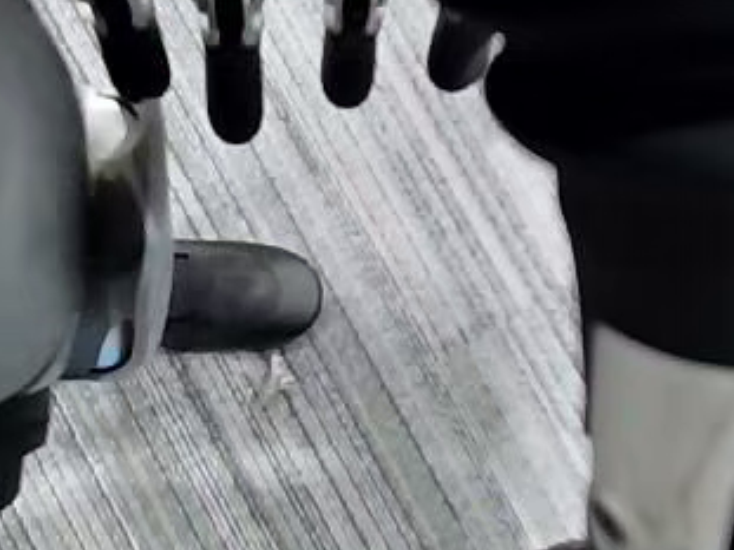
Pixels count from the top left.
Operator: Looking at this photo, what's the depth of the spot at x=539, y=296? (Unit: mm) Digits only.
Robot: 477
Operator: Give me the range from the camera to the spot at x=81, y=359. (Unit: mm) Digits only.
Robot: 161
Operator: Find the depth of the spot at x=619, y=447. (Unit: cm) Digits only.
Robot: 7.8
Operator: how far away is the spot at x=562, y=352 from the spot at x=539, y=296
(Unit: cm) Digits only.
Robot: 3.9
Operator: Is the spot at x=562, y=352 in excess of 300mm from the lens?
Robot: yes
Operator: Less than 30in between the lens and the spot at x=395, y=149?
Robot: yes
